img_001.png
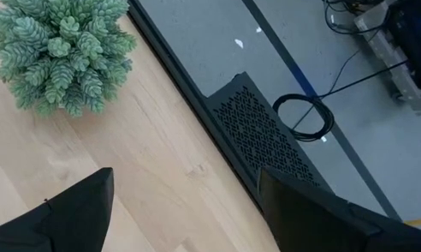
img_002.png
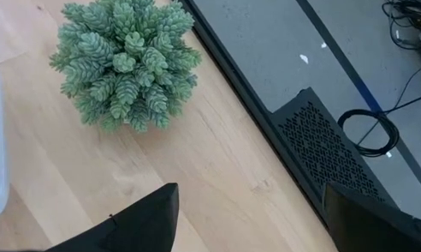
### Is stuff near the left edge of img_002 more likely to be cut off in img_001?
yes

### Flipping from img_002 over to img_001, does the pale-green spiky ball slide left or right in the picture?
left

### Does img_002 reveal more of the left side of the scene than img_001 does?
yes

